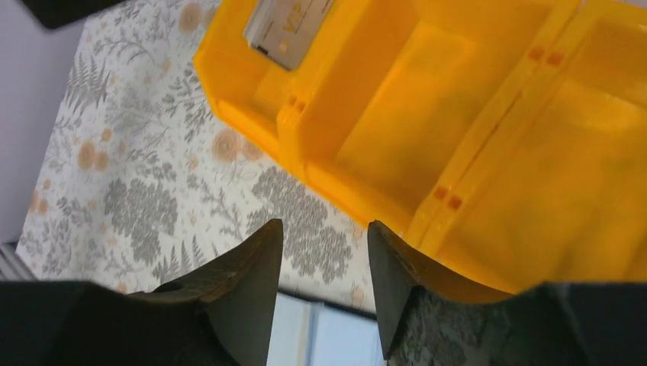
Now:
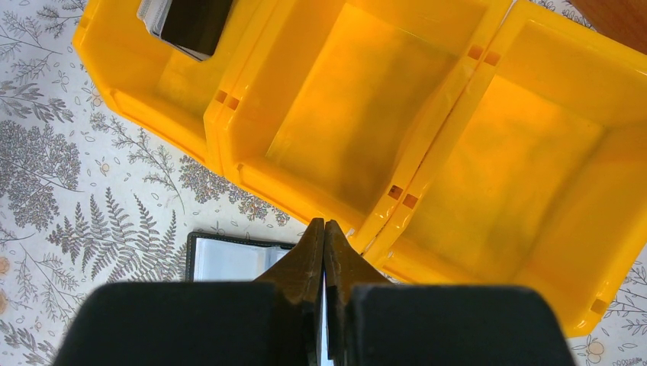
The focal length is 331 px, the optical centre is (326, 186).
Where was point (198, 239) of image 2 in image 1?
hidden
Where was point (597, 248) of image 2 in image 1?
out of view
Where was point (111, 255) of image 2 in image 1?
hidden
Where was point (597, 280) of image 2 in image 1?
out of view
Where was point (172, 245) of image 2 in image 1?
hidden
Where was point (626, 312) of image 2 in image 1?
out of view
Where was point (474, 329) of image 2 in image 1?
on the gripper
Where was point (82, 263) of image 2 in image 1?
hidden
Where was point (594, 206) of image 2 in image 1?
out of view
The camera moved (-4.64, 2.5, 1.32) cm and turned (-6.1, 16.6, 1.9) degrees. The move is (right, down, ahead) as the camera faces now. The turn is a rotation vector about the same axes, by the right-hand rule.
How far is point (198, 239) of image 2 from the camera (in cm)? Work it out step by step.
In image 1: hidden, so can't triangulate
Estimated depth ≈ 29.6 cm
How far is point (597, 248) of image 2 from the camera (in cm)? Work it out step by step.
In image 1: out of view, so can't triangulate
Estimated depth ≈ 18.5 cm
